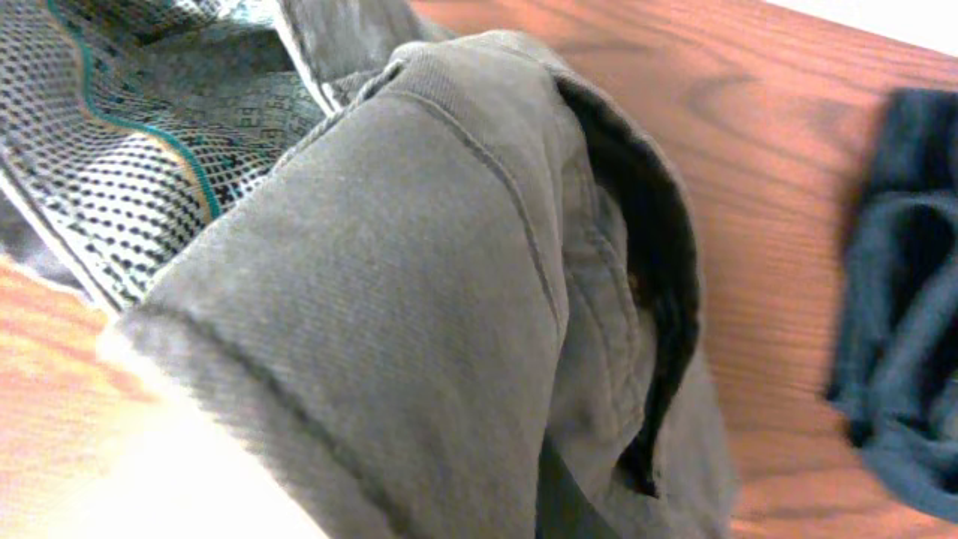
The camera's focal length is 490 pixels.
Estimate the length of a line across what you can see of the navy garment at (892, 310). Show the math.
Actual size ≈ 26.0 cm
Edge pixels: (892, 98), (892, 490)
Apparent size = 490 − 98 = 392 px
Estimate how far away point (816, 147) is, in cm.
32.6
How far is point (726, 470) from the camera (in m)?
0.280
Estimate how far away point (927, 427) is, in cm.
27.8
